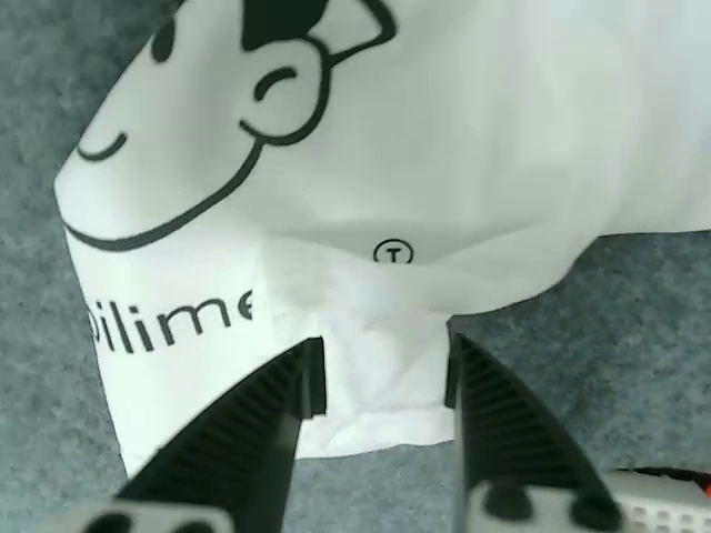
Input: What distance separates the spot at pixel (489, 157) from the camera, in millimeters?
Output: About 144 millimeters.
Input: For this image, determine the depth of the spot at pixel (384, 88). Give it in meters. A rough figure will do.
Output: It's about 0.14 meters away.
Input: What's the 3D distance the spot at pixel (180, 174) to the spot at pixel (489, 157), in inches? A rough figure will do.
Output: Straight line: 3 inches.
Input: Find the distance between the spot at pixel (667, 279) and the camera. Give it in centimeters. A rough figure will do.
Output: About 17 centimeters from the camera.
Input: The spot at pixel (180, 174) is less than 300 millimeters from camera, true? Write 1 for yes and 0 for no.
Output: 1
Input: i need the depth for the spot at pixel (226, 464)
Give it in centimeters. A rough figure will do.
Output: 9 centimeters from the camera.
